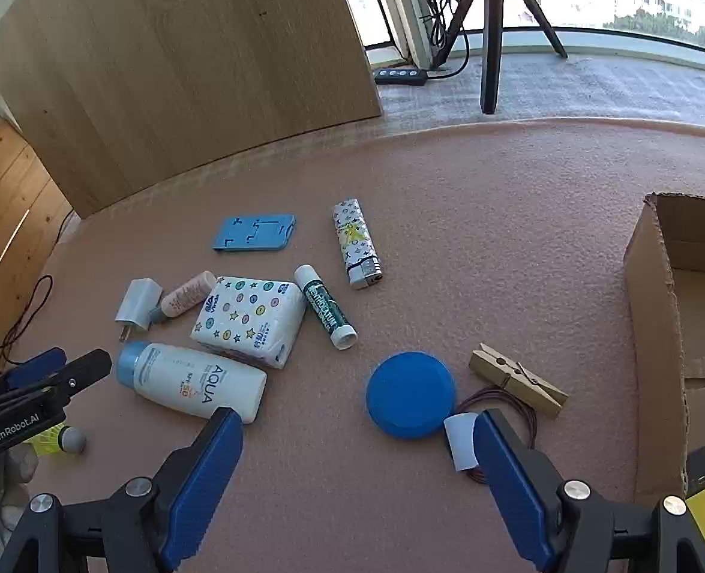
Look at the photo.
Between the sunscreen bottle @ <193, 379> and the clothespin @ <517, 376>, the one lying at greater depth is the sunscreen bottle.
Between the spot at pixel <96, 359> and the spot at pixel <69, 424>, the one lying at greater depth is the spot at pixel <69, 424>.
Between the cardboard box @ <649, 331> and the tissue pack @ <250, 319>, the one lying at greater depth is the tissue pack.
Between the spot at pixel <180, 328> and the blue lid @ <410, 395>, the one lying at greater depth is the spot at pixel <180, 328>.
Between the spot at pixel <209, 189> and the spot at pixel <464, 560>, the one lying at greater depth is the spot at pixel <209, 189>.
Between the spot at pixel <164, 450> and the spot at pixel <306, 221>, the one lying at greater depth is the spot at pixel <306, 221>.
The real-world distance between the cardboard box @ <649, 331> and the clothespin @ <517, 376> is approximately 7.9 cm.
